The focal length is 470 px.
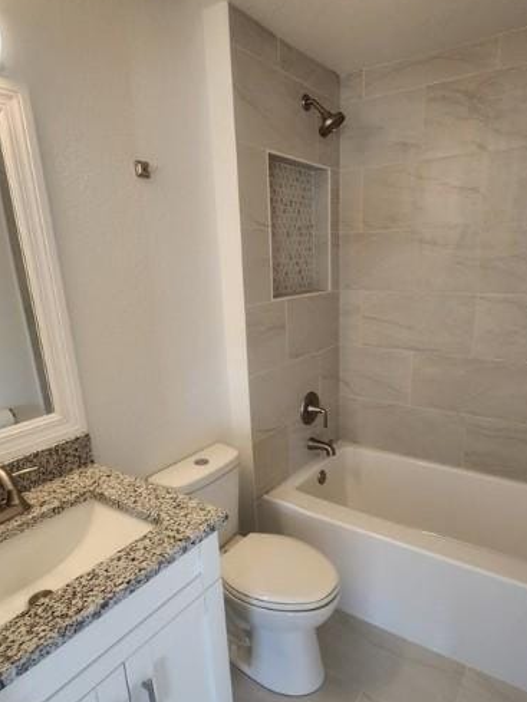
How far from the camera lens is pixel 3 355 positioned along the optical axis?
129cm

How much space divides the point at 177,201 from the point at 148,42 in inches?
18.2

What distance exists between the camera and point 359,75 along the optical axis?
2.24 meters

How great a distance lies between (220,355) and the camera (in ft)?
6.38

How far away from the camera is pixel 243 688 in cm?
159

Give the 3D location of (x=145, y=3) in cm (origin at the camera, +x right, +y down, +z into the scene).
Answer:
(-35, -105, 157)

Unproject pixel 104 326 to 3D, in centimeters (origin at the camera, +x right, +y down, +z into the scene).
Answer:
(-49, -7, 151)

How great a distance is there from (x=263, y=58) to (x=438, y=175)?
87 centimetres

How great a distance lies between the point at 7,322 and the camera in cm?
129

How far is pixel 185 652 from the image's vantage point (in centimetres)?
109

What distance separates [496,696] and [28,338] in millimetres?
1905

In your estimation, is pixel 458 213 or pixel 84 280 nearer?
pixel 84 280

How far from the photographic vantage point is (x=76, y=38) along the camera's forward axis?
4.58 feet

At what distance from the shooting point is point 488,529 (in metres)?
2.12

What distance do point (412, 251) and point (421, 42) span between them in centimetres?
81

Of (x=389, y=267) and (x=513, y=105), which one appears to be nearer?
(x=513, y=105)

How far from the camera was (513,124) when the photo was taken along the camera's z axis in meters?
1.89

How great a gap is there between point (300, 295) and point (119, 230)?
3.09 ft

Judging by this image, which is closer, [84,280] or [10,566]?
[10,566]

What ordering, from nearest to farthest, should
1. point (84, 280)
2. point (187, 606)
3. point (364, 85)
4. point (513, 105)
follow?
point (187, 606), point (84, 280), point (513, 105), point (364, 85)

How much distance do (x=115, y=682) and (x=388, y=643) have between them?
123 centimetres

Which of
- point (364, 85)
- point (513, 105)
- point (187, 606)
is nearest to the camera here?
point (187, 606)

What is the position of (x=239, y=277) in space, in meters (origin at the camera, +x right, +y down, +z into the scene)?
(-0.09, -0.27, 1.86)
